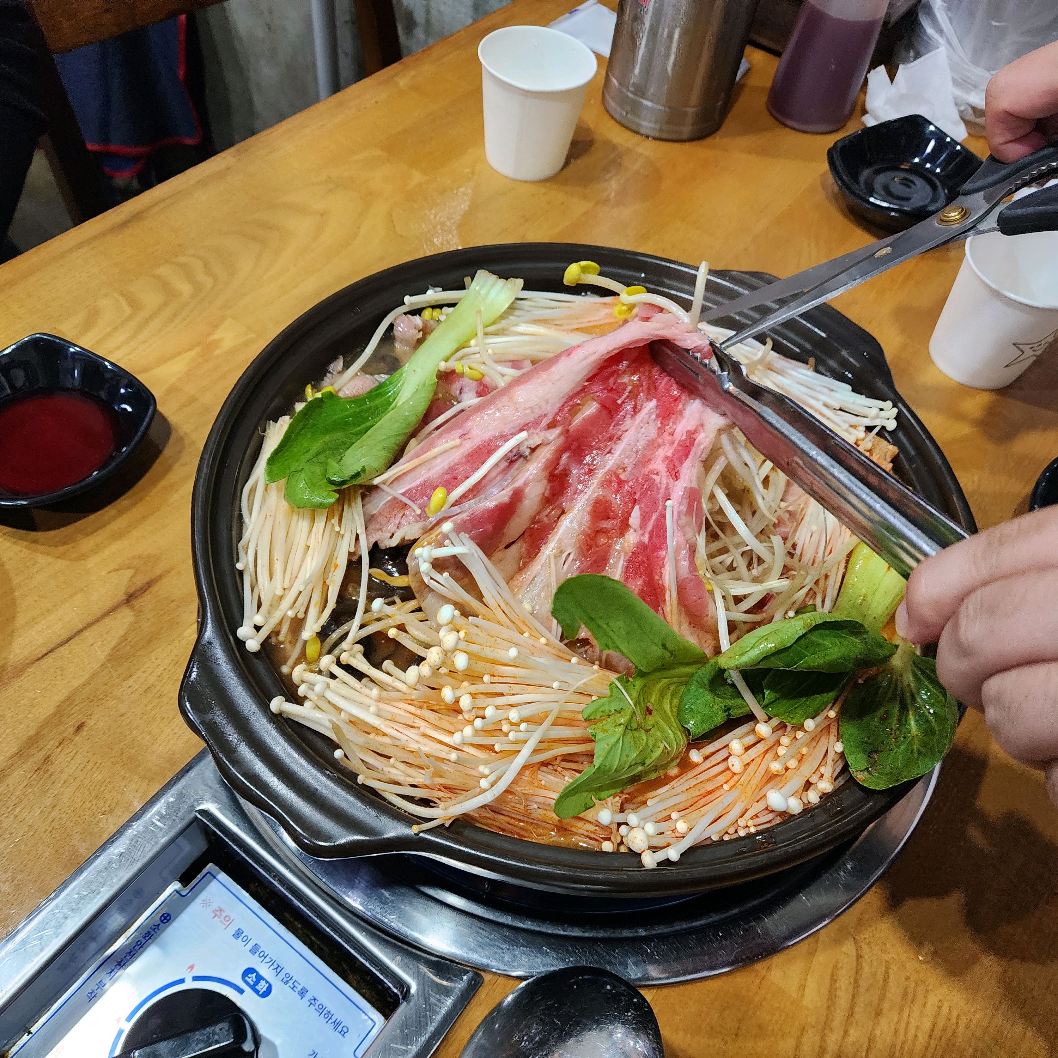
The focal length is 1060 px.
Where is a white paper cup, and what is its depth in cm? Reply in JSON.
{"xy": [531, 97], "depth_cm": 56.9}
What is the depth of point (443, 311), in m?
0.485
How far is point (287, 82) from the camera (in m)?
0.923
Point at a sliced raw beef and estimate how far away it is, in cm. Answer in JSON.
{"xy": [577, 475], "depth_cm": 43.2}
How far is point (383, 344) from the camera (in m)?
0.486
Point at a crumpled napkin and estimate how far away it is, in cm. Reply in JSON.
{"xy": [915, 94], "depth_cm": 68.8}
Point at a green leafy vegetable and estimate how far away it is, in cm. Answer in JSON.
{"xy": [377, 413], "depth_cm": 44.6}
